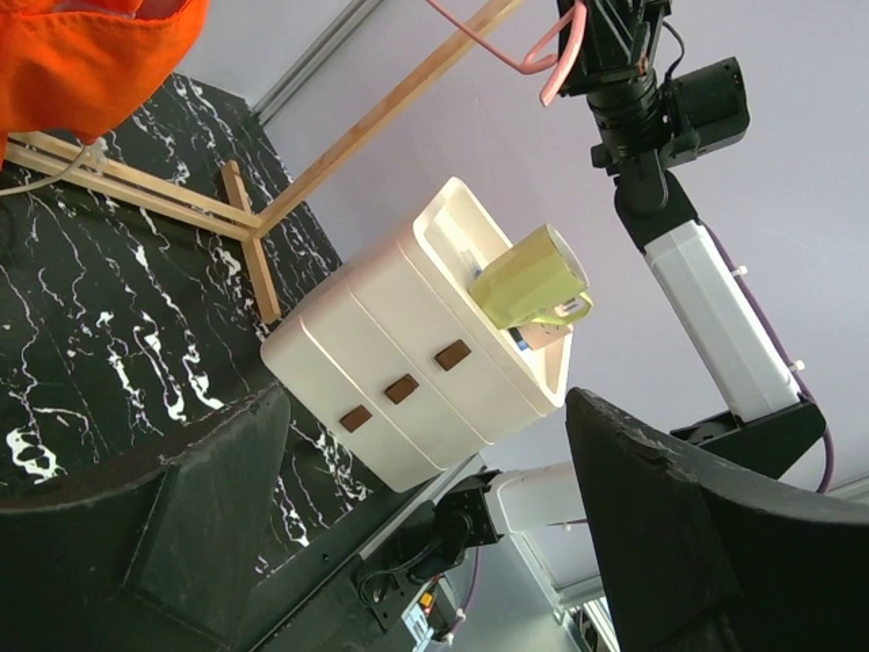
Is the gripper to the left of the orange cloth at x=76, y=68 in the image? no
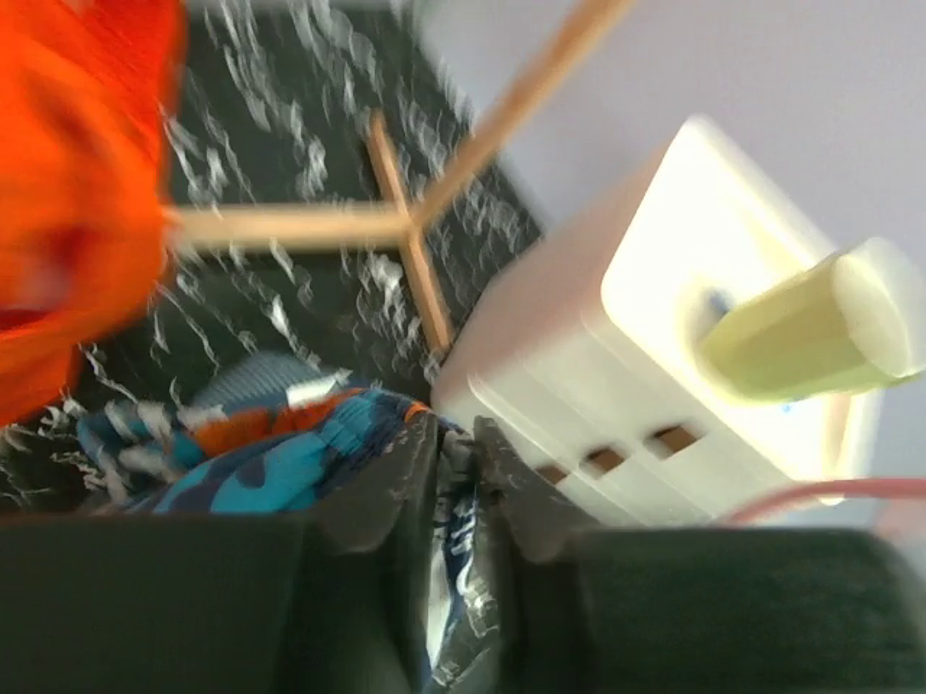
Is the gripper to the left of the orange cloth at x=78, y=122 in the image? no
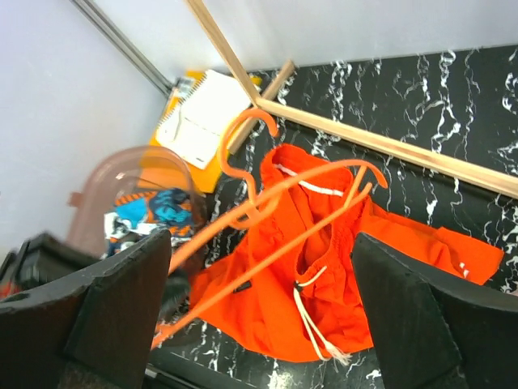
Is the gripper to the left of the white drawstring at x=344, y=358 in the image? yes
